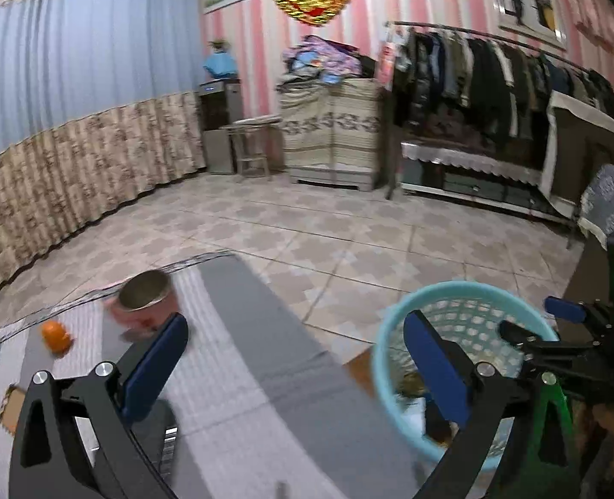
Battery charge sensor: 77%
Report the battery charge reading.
77%
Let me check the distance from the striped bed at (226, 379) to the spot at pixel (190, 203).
About 199.3 centimetres.
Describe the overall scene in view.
A room with a tiled floor and pink striped walls is seen past a gripper with blue-padded fingers. A grey and white striped surface in the foreground holds a pinkish cup-like container and a small orange item, with a light blue basket to its right. In the background are long curtains, a pile of fabrics on a covered piece of furniture, and a rack of hanging clothes.
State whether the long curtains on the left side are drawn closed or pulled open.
Drawn closed
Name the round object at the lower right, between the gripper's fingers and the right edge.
A light blue plastic basket
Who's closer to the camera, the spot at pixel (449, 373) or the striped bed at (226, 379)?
The spot at pixel (449, 373).
